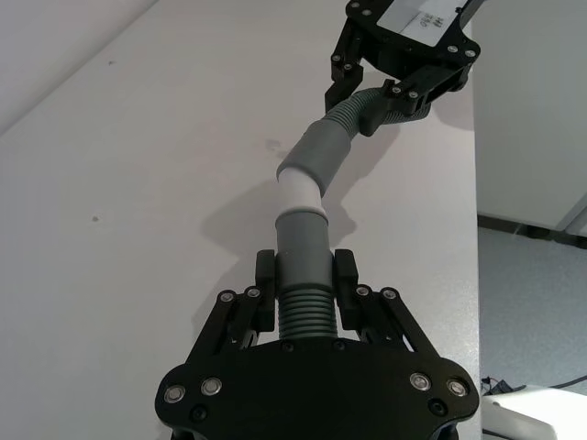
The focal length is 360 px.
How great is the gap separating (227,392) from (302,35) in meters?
0.64

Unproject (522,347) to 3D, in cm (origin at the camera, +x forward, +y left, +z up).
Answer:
(103.2, -66.4, -36.5)

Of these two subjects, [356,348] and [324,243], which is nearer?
[356,348]

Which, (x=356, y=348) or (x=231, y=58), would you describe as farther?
(x=231, y=58)

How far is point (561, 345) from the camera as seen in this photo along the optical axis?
41.49 inches

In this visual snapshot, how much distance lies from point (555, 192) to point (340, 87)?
1.15 m

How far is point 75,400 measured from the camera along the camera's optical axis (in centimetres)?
21.0

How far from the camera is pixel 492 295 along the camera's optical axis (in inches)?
44.80

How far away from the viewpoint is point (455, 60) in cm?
21.3

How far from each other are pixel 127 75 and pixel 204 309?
36.5 centimetres

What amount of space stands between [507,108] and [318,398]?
108.9 cm

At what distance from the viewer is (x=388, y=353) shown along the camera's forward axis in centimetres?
11.0

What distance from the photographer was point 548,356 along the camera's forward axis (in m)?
1.03

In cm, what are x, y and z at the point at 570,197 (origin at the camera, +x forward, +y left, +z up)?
(108.5, -84.3, 7.3)

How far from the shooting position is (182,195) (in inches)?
13.22

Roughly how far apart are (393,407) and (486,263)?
129.7 centimetres

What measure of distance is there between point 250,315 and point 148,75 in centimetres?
44.7

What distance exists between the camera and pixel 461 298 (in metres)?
0.29

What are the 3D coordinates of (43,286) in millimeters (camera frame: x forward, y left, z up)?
(255, 178, -46)

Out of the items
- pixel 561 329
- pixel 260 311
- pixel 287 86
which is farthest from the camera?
pixel 561 329

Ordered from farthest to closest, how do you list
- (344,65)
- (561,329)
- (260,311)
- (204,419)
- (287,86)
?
(561,329)
(287,86)
(344,65)
(260,311)
(204,419)

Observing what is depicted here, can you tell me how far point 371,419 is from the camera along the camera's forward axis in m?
0.09

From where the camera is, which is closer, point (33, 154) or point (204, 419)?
point (204, 419)
